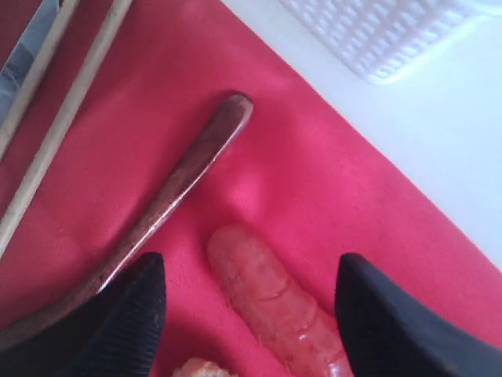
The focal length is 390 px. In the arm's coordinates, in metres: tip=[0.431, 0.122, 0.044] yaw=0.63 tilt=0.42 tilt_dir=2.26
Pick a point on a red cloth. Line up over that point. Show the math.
Red cloth: at (300, 177)
Where the gripper would land: (253, 262)
Error right in the picture ≈ 0.022 m
Error up in the picture ≈ 0.036 m
Picture right, in the arm's axes = (cos(yaw), sin(yaw)) = (cos(0.63), sin(0.63)) = (0.808, 0.589)
Picture up, in the arm's axes = (-sin(yaw), cos(yaw)) = (-0.589, 0.808)
Move = error right × picture right + error up × picture up = 0.022 × (0.808, 0.589) + 0.036 × (-0.589, 0.808) = (-0.003, 0.042) m
Target = tip + move = (0.431, 0.122) + (-0.003, 0.042) = (0.428, 0.164) m
Length of the move = √((-0.003)² + 0.042²) = 0.042 m
Lined up already (within 0.02 m)? 0.042 ≥ 0.02, so no
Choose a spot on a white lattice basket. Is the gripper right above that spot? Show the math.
White lattice basket: at (382, 38)
Where the gripper would land: (253, 262)
Error right in the picture ≈ 0.048 m
Error up in the picture ≈ 0.088 m
Picture right, in the arm's axes = (cos(yaw), sin(yaw)) = (cos(0.63), sin(0.63)) = (0.808, 0.589)
Picture up, in the arm's axes = (-sin(yaw), cos(yaw)) = (-0.589, 0.808)
Move = error right × picture right + error up × picture up = 0.048 × (0.808, 0.589) + 0.088 × (-0.589, 0.808) = (-0.013, 0.099) m
Target = tip + move = (0.431, 0.122) + (-0.013, 0.099) = (0.418, 0.221) m
Length of the move = √((-0.013)² + 0.099²) = 0.100 m
Lined up (within 0.02 m)? 0.100 ≥ 0.02, so no
